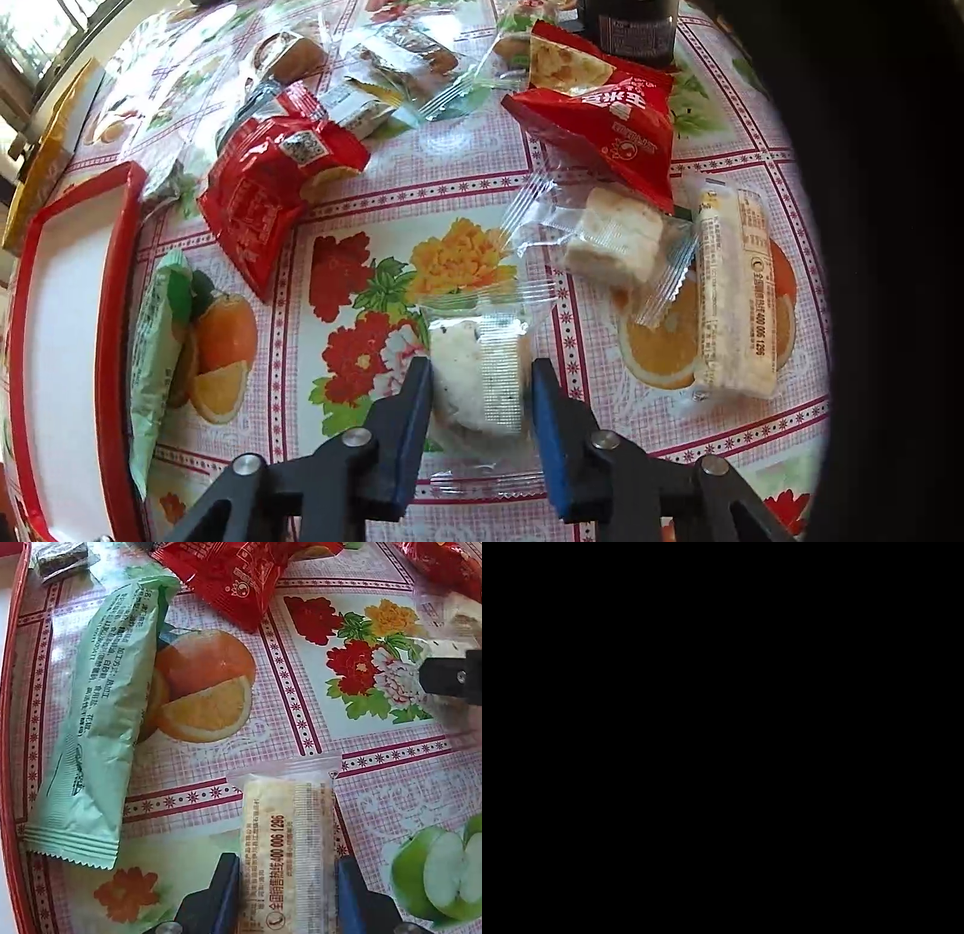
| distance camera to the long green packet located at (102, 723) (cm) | 12.1 |
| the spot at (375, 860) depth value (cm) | 12.9 |
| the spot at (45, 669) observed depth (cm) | 15.8 |
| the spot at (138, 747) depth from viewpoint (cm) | 14.4 |
